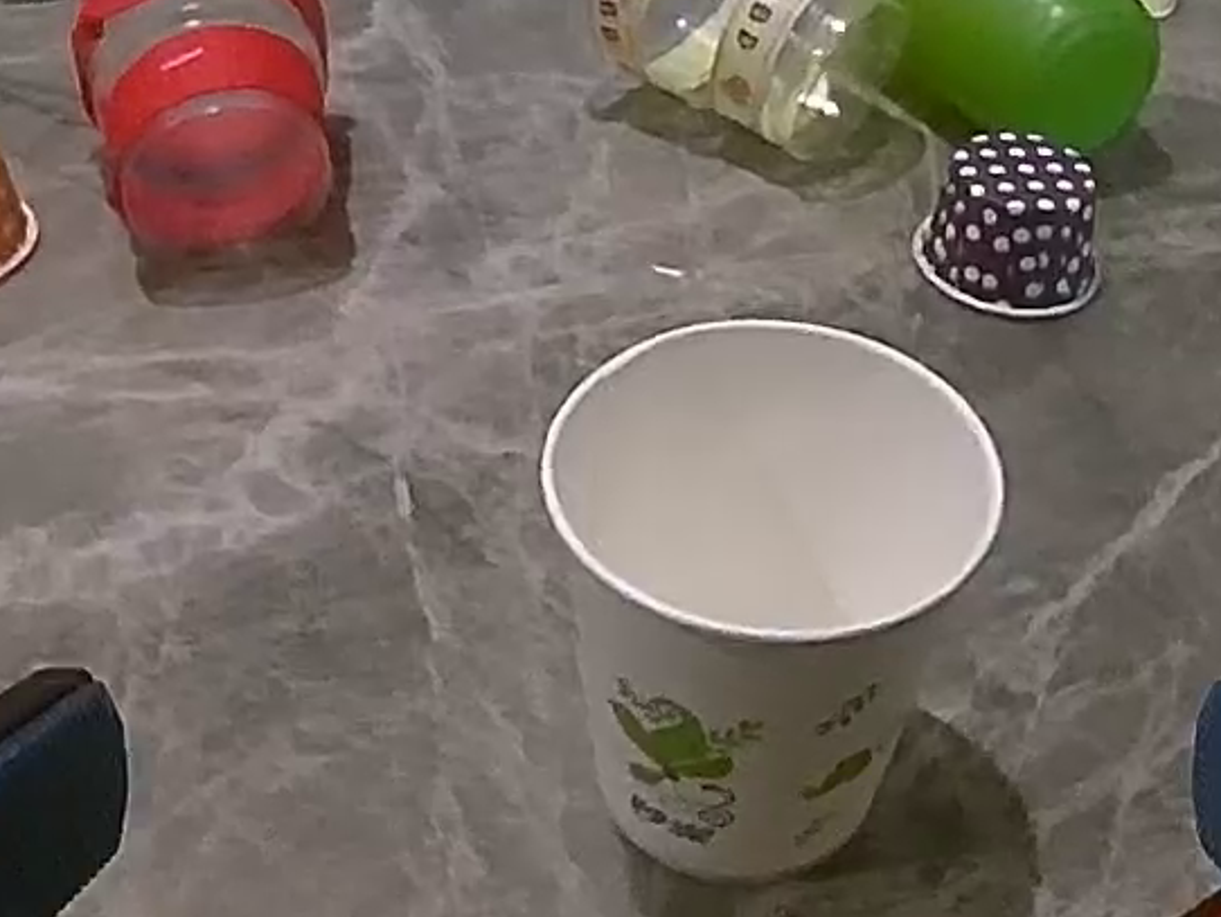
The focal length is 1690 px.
(1) After exchanging the two side halves of this picture, would the right half contain the green plastic cup at (1023,30)? Format: JSON
Solution: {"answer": "no"}
(2) If the photo were rotated 180 degrees, would the green plastic cup at (1023,30) be to the right or left of the white paper cup at (773,508)? Format: JSON
Solution: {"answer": "left"}
(3) After exchanging the positions of the green plastic cup at (1023,30) and the white paper cup at (773,508), would the camera see the white paper cup at (773,508) as the nearer of the two? Format: JSON
Solution: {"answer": "no"}
